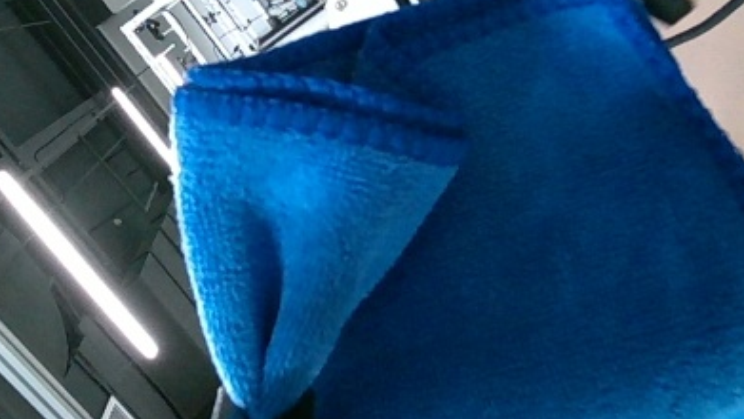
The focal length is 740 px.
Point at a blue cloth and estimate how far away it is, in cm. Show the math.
Location: (472, 219)
Edges: (226, 389), (743, 164)
Apparent size = sqrt((743 - 226)^2 + (389 - 164)^2) = 564 px
True size: about 11.6 cm
Depth = focal length * true size / apparent size = 740 * 11.6 / 564 = 15.2 cm
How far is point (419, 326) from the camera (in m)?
0.154
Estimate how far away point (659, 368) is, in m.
0.149
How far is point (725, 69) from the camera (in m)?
0.915
